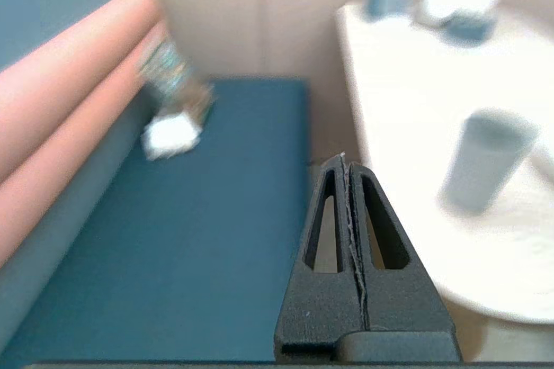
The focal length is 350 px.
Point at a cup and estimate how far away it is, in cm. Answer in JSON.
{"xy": [485, 159], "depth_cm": 39.6}
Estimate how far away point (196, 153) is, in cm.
107.3
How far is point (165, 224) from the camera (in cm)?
86.2
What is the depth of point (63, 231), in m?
0.803
